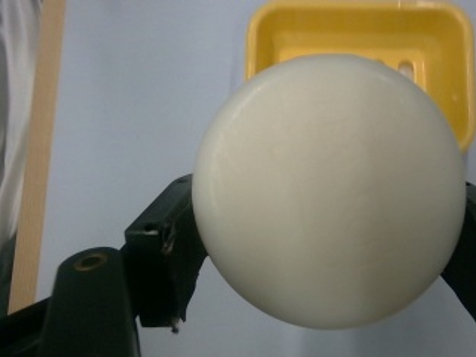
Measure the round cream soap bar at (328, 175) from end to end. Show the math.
Real span ~ 5.6 cm
Edge pixels: (328, 55), (328, 327)
Apparent span = 327 - 55 = 272 px
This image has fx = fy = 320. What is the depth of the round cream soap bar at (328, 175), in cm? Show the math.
Depth = focal length * real span / apparent span = 320 * 5.6 / 272 = 6.6 cm
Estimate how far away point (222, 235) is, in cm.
6.3
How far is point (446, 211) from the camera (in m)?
0.063
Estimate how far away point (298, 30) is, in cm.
20.1
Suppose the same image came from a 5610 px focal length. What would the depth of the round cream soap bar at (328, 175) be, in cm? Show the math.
Depth = focal length * real span / apparent span = 5610 * 5.6 / 272 = 115.5 cm
